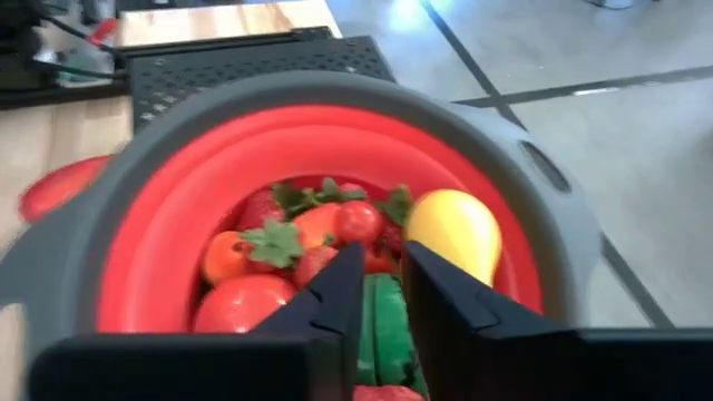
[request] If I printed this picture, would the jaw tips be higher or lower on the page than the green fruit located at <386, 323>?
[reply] higher
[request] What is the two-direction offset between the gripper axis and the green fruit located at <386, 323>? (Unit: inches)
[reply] 0.1 inches to the right, 1.6 inches down
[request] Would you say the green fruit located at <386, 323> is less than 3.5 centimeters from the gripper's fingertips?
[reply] no
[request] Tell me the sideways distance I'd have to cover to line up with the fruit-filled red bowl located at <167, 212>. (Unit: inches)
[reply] 3.8 inches to the left
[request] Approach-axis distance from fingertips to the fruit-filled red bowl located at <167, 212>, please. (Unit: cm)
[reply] approx. 6.0 centimeters
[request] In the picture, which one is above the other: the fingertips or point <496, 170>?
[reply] point <496, 170>
